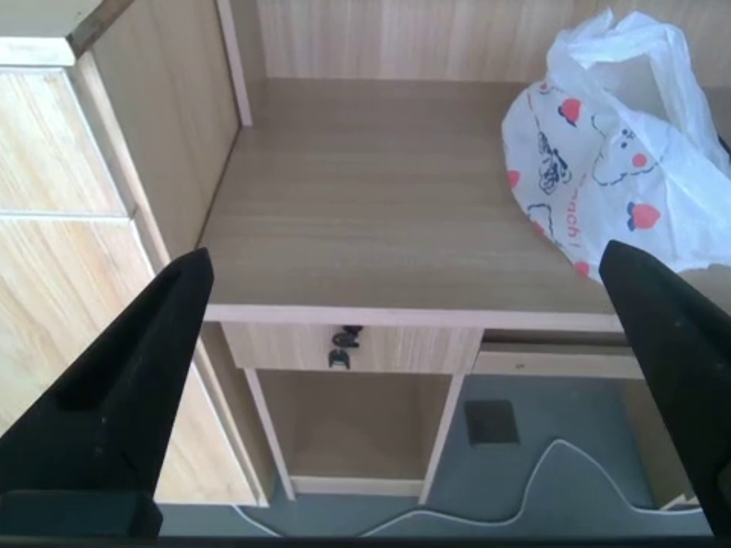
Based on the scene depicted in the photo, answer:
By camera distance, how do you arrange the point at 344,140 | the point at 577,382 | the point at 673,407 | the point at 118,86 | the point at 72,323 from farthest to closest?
the point at 577,382 > the point at 344,140 > the point at 72,323 > the point at 118,86 > the point at 673,407

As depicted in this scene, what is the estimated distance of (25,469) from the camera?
69 millimetres

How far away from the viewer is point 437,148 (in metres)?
0.647

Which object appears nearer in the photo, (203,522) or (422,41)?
(422,41)

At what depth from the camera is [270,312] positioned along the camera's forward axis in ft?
1.601

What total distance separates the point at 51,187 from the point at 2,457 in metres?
0.378

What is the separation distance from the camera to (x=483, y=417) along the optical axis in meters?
1.093

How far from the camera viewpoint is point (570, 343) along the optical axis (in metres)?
0.575

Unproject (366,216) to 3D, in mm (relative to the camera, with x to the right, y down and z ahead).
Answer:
(1, -64, 565)

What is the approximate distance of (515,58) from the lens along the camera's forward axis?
721 mm

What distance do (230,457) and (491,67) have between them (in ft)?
2.275

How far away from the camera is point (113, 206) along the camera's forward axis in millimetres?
395

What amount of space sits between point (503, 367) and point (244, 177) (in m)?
0.384

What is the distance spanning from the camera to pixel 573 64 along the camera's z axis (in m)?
0.498

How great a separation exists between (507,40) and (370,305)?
1.506ft

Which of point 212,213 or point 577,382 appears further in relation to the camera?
point 577,382

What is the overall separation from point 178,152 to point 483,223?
33.0 centimetres

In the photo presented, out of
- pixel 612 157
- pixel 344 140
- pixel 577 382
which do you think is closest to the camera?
pixel 612 157

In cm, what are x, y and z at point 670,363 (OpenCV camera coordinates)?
(6.1, 1.8, 9.9)

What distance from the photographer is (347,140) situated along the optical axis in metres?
0.653

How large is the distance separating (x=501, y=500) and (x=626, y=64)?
81.1cm

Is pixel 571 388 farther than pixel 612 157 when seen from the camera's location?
Yes

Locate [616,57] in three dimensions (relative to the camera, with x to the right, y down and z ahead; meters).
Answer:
(0.282, -0.244, 0.566)
